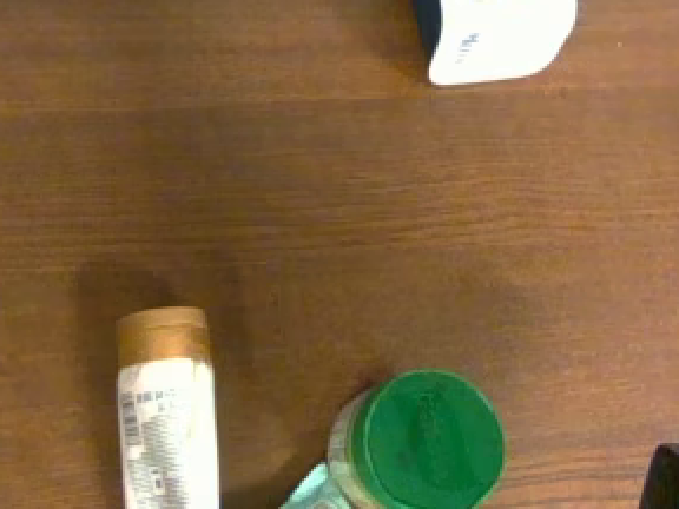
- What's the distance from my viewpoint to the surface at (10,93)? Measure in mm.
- 450 mm
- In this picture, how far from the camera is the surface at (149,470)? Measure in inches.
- 14.4 in
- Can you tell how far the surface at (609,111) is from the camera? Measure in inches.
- 21.2 in
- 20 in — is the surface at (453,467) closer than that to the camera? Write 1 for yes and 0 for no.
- 1
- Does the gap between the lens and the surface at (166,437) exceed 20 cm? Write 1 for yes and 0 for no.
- 1
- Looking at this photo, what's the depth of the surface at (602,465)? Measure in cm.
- 45.6 cm
